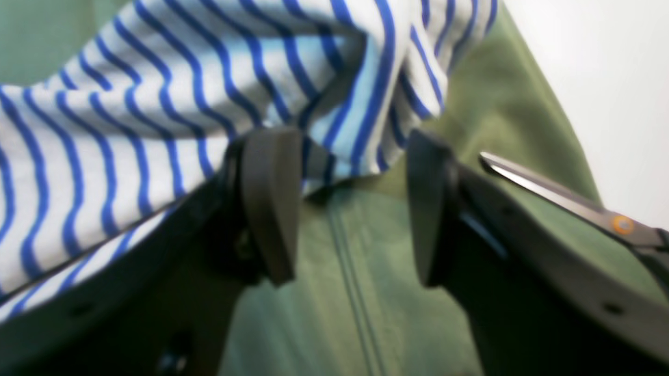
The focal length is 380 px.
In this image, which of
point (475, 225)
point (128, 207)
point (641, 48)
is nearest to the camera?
point (475, 225)

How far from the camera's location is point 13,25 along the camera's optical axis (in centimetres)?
28.5

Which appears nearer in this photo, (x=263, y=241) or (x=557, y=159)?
(x=263, y=241)

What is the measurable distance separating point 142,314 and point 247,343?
0.168m

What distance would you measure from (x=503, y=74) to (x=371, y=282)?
0.549 feet

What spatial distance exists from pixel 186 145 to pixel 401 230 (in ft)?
0.441

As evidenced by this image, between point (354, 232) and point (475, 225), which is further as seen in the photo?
point (354, 232)

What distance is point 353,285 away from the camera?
0.222 m

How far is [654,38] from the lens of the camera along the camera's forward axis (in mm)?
273

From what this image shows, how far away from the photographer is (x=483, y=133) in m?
0.246

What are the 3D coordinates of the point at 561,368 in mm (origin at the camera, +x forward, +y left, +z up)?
(58, -36, -28)

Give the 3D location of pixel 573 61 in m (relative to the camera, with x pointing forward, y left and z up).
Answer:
(0.267, -0.178, 0.094)

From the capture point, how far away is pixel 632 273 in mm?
214

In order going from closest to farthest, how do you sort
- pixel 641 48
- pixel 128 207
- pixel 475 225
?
1. pixel 475 225
2. pixel 128 207
3. pixel 641 48

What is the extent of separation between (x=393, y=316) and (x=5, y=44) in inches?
13.15

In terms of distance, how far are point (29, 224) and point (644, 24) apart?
17.19 inches

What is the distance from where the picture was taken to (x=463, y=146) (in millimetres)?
244

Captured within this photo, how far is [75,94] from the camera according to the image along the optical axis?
0.679 ft

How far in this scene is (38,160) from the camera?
0.709ft

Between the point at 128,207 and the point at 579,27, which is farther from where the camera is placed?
the point at 579,27

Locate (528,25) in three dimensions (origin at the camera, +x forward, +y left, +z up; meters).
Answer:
(0.278, -0.149, 0.125)

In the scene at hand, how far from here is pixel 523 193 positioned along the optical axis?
9.17 inches
